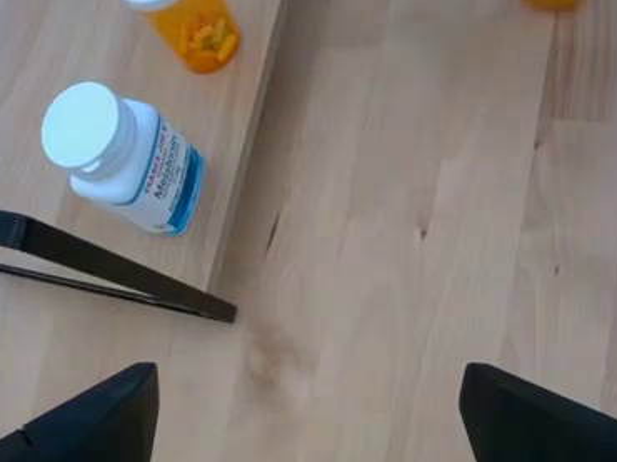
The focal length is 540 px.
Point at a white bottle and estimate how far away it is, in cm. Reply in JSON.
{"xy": [129, 160], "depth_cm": 24.1}
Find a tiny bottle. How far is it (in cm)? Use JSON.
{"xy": [192, 24], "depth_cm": 27.7}
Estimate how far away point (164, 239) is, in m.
0.302
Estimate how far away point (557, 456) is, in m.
0.077
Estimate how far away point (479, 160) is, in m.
0.300
